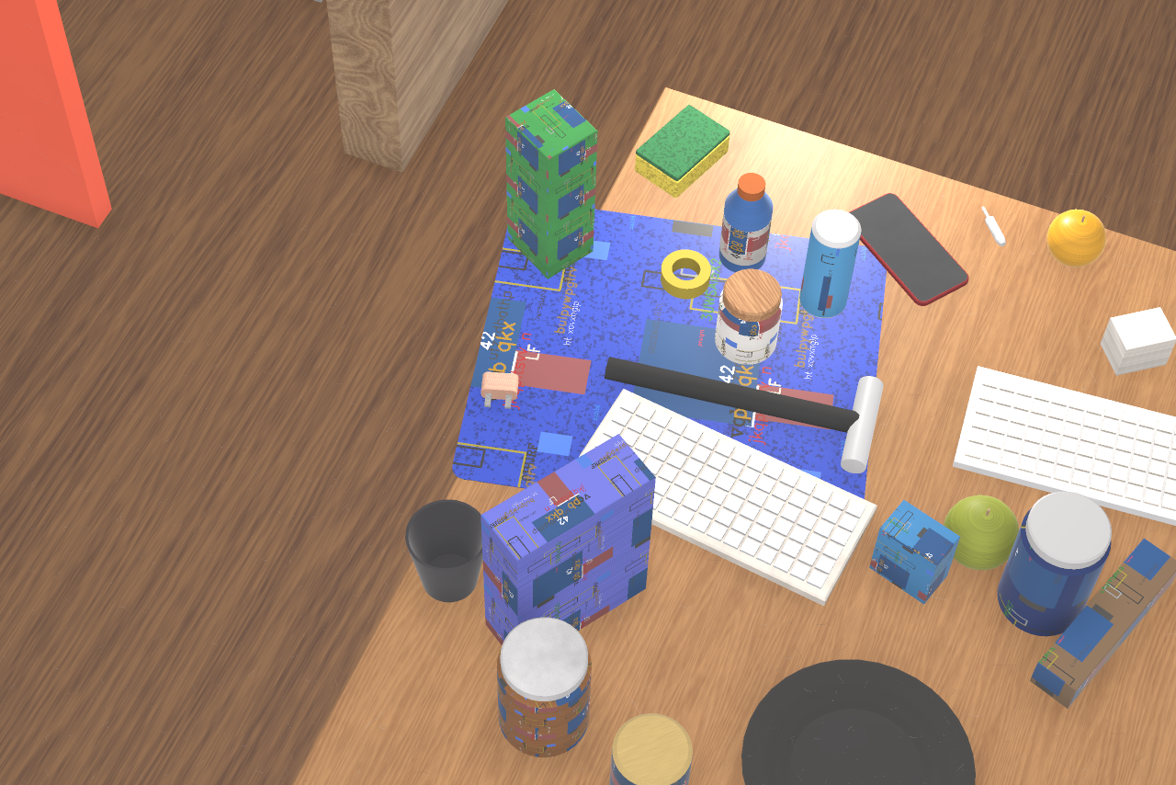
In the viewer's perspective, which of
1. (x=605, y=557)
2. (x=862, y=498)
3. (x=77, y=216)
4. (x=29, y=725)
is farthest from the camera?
(x=77, y=216)

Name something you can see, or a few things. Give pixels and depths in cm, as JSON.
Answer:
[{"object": "jar", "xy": [749, 316], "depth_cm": 220.2}, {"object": "box", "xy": [913, 551], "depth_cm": 205.8}]

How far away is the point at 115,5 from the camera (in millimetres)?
3744

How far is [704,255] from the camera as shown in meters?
2.36

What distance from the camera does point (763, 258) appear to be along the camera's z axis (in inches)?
92.36

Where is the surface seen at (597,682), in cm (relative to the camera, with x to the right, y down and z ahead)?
(1.0, 28.8, 205.7)

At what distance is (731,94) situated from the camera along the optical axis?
11.984ft

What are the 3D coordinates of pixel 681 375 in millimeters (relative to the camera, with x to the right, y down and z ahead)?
(101, -18, 2236)

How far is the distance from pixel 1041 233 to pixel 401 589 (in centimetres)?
85.6

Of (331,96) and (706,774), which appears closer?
(706,774)

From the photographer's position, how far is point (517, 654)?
1923mm

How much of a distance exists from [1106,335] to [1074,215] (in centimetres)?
14.7

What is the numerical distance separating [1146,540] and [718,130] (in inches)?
27.16

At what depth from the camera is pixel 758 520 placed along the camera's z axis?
214.5cm

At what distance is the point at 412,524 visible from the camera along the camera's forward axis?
2.06m

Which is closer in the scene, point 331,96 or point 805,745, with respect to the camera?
point 805,745

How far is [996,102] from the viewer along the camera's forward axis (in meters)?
3.65

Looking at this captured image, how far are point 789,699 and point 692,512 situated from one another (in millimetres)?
228
